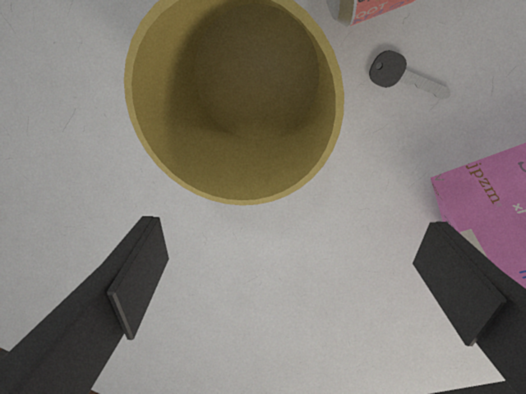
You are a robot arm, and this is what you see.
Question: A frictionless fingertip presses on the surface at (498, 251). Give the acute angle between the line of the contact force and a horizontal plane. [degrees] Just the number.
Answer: 38

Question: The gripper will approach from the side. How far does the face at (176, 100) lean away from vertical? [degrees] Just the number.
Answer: 0

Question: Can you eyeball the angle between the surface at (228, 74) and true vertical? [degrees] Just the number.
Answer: 90

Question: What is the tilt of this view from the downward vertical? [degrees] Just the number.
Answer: 34

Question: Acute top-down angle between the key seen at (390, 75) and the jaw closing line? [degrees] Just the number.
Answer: 19

